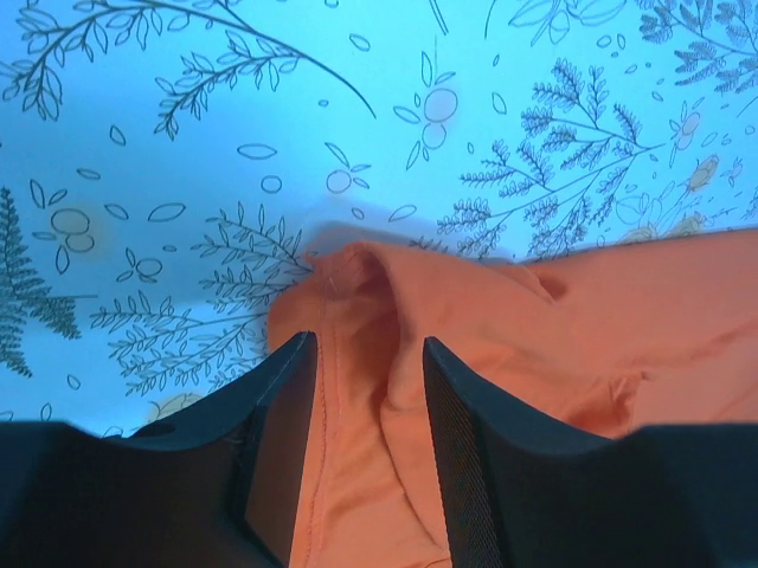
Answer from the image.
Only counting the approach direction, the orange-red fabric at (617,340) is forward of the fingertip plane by 7 cm.
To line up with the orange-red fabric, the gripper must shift right.
